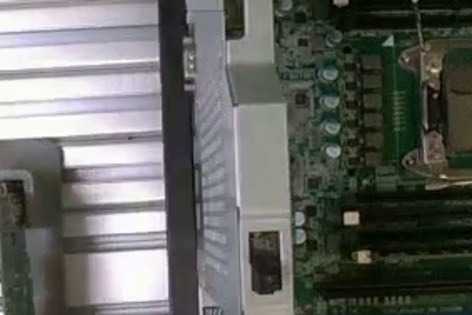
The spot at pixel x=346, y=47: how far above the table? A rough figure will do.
Measured up from the table, the spot at pixel x=346, y=47 is at 2 centimeters.
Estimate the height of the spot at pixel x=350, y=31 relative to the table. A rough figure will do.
Relative to the table, the height of the spot at pixel x=350, y=31 is 2 centimeters.
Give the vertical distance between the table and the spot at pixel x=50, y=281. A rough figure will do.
Relative to the table, the height of the spot at pixel x=50, y=281 is 0 centimeters.
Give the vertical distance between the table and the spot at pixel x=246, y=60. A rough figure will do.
Measured up from the table, the spot at pixel x=246, y=60 is at 15 centimeters.
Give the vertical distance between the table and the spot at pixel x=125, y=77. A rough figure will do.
The spot at pixel x=125, y=77 is 0 centimeters above the table.
